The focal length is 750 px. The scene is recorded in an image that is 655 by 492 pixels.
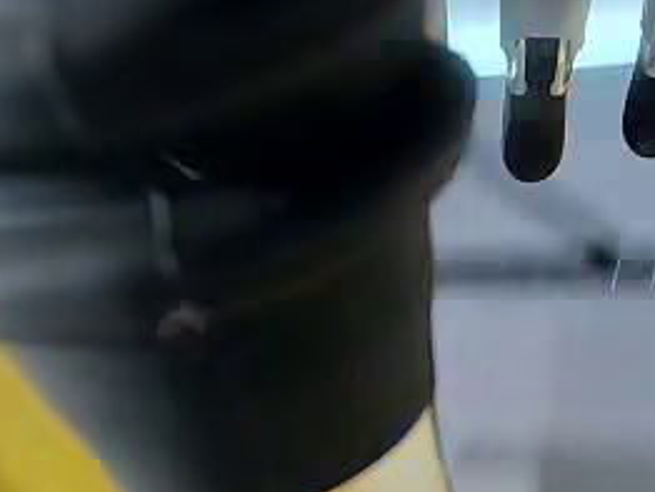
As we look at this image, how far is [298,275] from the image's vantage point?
0.06 metres

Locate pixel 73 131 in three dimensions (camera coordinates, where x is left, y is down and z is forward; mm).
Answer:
(16, -7, 54)

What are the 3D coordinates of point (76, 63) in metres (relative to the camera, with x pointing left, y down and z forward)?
(0.015, -0.011, 0.050)

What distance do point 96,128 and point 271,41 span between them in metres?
0.01

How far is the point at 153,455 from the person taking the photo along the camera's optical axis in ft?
0.23

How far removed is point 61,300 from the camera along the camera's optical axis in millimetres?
61

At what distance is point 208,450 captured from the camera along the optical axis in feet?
0.23

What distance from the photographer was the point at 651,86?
0.524 ft

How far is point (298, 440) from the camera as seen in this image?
71 mm

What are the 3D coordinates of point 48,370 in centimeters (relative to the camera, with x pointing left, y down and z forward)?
(2.2, 1.0, 6.6)

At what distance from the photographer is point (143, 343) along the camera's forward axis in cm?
6.2

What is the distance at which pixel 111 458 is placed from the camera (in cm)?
7.2

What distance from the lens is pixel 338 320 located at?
0.06 metres

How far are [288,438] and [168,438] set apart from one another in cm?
1.0
